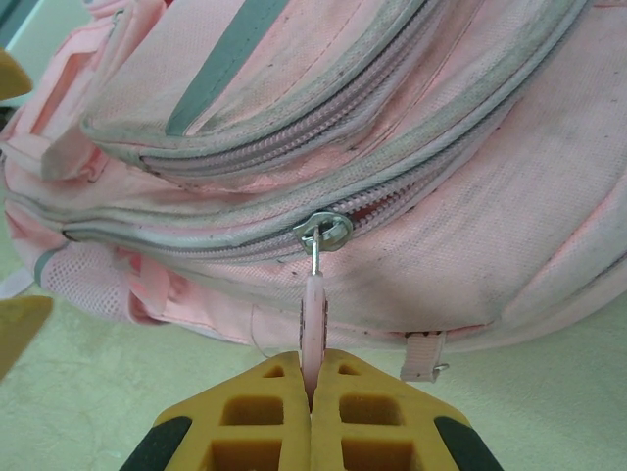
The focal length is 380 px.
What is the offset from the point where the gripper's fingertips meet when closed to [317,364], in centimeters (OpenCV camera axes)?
(0.0, -0.7, -1.1)

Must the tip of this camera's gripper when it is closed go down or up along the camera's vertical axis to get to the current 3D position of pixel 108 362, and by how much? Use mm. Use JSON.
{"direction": "down", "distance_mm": 57}

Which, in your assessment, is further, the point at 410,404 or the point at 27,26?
the point at 27,26

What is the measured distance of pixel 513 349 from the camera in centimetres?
18.0

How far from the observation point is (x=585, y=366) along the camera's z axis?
0.550ft

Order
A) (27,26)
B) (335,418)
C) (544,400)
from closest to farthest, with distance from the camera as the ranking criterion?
(335,418)
(544,400)
(27,26)

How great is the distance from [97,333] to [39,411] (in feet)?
0.227

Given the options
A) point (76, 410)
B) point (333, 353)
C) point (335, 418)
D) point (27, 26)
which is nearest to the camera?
point (335, 418)

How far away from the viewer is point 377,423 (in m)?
0.074

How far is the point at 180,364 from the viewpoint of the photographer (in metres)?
0.250

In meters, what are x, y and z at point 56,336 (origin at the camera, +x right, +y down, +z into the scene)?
(-0.210, 0.082, 0.306)

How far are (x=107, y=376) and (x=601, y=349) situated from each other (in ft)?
0.978

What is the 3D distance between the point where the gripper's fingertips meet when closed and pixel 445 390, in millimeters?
118

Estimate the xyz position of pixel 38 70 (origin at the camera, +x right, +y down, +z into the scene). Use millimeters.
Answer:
(-283, -167, 386)

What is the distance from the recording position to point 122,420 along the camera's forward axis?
0.251 m

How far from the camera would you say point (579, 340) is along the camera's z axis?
17.2cm

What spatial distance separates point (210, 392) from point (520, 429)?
157mm

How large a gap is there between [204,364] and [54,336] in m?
0.155

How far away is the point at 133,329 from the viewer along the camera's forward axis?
27.6 cm

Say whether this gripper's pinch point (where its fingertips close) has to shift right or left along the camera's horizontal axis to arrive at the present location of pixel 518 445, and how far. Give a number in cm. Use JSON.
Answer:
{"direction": "right", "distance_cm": 8.8}

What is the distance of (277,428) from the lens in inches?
2.40

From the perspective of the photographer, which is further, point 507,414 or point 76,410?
point 76,410

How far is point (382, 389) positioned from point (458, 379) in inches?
5.19

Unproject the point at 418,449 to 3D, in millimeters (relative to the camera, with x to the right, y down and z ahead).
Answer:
(15, 32, 57)

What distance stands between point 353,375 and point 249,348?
0.166 m

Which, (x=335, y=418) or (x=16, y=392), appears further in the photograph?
(x=16, y=392)

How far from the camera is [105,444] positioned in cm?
24.9
